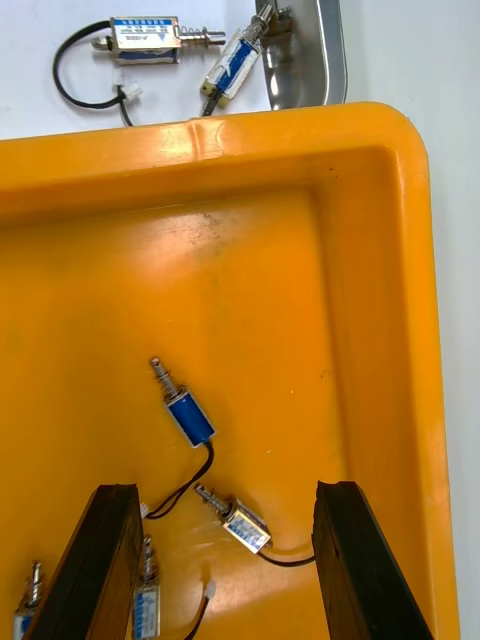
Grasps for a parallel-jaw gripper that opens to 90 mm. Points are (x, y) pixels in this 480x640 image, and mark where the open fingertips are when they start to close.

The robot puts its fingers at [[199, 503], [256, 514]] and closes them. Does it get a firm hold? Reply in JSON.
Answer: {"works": false, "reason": "too_narrow"}

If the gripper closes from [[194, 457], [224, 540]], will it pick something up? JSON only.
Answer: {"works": false, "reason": "slips"}

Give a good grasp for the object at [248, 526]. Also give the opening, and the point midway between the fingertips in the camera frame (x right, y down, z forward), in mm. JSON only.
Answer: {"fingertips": [[207, 532], [249, 485]], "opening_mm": 37, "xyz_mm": [-1, 116, 229]}

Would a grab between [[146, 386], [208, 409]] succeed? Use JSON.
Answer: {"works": false, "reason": "slips"}

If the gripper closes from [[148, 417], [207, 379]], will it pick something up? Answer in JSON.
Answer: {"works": true}

